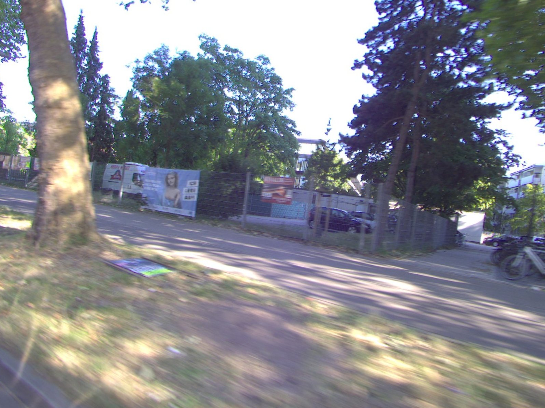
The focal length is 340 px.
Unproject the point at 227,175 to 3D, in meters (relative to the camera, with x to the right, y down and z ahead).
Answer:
(-1.89, -1.17, 14.47)

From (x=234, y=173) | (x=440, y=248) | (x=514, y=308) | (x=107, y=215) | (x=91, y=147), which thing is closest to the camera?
(x=514, y=308)

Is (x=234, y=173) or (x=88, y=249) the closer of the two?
(x=88, y=249)

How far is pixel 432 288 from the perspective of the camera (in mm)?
5885

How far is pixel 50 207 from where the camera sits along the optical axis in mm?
5369

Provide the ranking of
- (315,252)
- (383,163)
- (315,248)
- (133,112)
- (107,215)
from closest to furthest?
(315,252), (315,248), (107,215), (133,112), (383,163)

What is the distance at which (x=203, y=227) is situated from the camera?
38.2ft

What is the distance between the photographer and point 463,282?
22.2 ft

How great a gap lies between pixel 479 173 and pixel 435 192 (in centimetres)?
444

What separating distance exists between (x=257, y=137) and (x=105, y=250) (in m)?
29.9

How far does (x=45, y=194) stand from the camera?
17.7ft

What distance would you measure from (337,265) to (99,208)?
11097mm

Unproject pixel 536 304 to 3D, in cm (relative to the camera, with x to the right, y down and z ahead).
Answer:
(456, 168, 551)

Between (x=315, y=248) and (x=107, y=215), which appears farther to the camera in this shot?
(x=107, y=215)

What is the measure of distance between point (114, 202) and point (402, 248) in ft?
43.9

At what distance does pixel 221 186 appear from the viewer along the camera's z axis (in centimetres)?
1435

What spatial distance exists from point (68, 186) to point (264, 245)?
4718 mm

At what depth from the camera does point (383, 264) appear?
8.08 m

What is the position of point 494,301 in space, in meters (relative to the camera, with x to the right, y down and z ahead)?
(3.76, 1.59, 5.45)

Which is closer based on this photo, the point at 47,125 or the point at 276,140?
the point at 47,125

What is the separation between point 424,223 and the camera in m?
15.4

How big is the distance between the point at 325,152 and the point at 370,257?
13.9 feet

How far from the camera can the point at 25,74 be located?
5.38 metres
